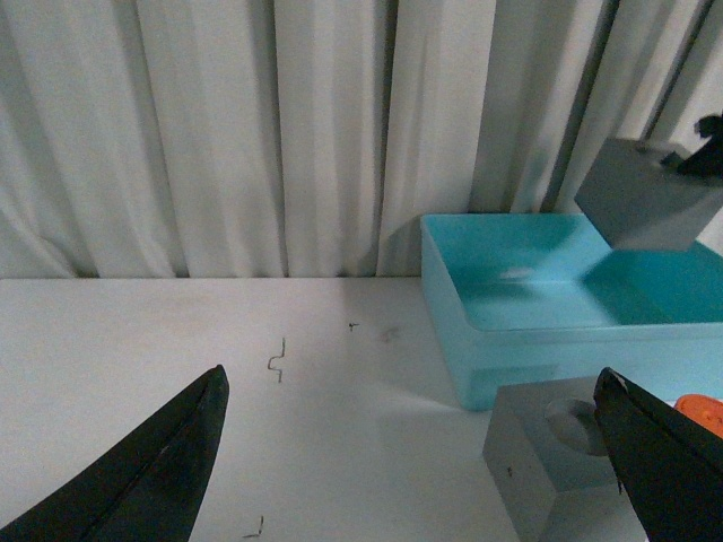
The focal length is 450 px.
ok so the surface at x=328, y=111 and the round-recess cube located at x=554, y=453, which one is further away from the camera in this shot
Farther: the surface at x=328, y=111

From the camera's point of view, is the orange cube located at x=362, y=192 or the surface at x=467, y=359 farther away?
The camera can't see the orange cube from here.

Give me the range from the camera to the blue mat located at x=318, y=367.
This photo doesn't show any blue mat.

